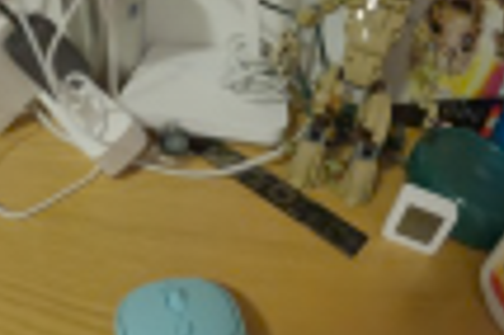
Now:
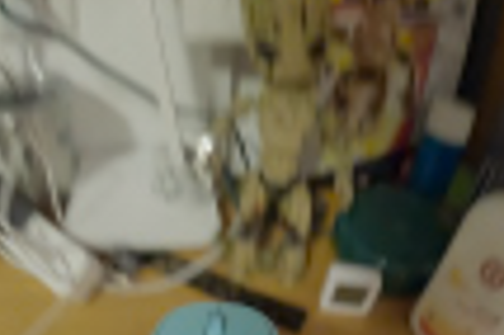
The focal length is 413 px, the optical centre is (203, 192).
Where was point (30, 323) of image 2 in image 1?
[53, 189]
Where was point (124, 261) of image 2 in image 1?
[174, 142]
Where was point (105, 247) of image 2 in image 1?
[156, 125]
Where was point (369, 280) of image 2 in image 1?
[444, 210]
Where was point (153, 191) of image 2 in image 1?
[220, 84]
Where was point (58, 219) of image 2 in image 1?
[113, 92]
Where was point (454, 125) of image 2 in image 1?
out of view
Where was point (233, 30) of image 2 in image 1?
out of view
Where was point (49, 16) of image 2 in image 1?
out of view
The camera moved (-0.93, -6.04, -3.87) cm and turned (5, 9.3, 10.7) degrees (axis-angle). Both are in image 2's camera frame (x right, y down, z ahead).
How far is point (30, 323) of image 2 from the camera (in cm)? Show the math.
Same point in image 1: (53, 189)
Lens distortion: too large to triangulate
Estimated depth ≈ 30.5 cm
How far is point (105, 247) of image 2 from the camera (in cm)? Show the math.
Same point in image 1: (156, 125)
Lens distortion: small
With the camera's turn undone = (156, 125) rotated by (-5, -9.3, -10.7) degrees = (79, 176)
Parallax in y = 176 - 247 = -71 px
Pixels from centre = 176 - 192 = -16 px
Depth = (focal length · move down - pixels from centre · move ahead) / parallax = (413 · (-6.04) - (-16) · (-3.87)) / (-71) = (-2494.52 - 61.92) / (-71) = -2556.44 / (-71) = 36.0 cm
